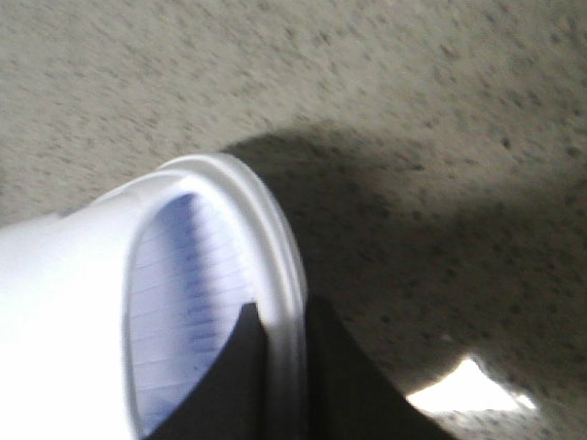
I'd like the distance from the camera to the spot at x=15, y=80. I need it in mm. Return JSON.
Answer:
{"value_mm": 298}
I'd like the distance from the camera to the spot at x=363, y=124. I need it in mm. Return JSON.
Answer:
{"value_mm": 173}
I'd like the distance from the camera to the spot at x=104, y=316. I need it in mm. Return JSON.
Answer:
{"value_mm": 117}
